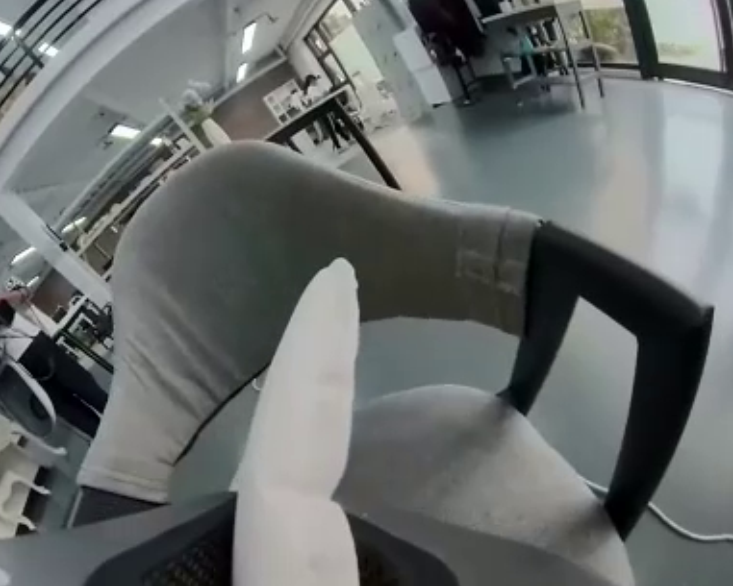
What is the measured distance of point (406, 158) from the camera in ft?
8.825

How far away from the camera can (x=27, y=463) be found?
112.6 centimetres

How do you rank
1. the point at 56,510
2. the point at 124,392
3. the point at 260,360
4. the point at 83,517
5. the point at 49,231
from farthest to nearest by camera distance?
1. the point at 49,231
2. the point at 56,510
3. the point at 260,360
4. the point at 124,392
5. the point at 83,517

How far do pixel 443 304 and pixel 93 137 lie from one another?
17.534ft

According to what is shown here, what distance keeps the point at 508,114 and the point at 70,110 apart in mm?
4356

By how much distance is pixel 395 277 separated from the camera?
0.947ft

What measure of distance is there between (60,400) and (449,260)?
6.238 ft

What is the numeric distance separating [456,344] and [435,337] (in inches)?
3.11

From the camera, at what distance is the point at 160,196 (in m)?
0.287

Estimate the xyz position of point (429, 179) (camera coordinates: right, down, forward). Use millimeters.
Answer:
(450, -779, 2048)

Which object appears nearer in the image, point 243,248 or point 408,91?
point 243,248

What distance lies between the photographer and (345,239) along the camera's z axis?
0.948 feet

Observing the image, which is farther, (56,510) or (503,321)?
(56,510)

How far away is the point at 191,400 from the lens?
312 millimetres

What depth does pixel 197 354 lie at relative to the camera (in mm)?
320

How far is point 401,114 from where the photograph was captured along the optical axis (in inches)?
167.89

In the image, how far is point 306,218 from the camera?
0.956 ft

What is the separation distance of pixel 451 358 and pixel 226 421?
923 mm

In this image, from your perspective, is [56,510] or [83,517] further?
[56,510]

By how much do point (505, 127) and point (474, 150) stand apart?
41.9 cm

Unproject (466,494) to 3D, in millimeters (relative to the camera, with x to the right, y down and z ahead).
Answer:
(101, 177, 231)

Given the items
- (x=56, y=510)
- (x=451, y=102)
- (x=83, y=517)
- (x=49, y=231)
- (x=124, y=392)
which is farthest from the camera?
(x=451, y=102)

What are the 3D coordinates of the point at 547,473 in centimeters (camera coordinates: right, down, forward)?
(17.1, 14.9, 22.2)
